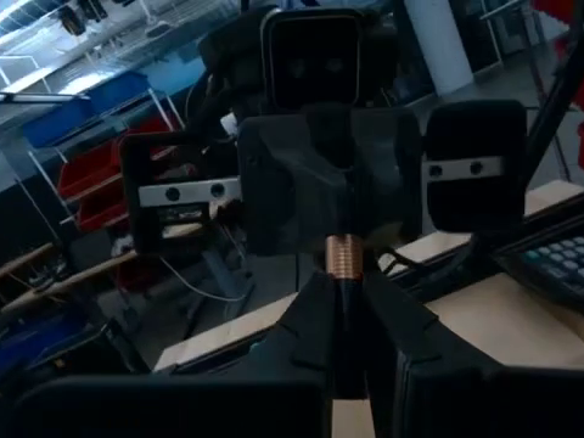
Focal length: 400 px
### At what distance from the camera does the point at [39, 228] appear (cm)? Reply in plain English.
The camera sees the point at [39, 228] at a depth of 374.6 cm.

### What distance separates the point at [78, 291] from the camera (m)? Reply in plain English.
The estimated depth of the point at [78, 291] from the camera is 2.996 m.

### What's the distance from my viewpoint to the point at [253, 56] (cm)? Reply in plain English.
From the viewpoint of this photo, the point at [253, 56] is 23.5 cm away.

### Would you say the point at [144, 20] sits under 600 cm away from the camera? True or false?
true

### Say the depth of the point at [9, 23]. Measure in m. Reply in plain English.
From where the picture was taken, the point at [9, 23] is about 3.464 m away.

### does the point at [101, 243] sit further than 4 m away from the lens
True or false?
false

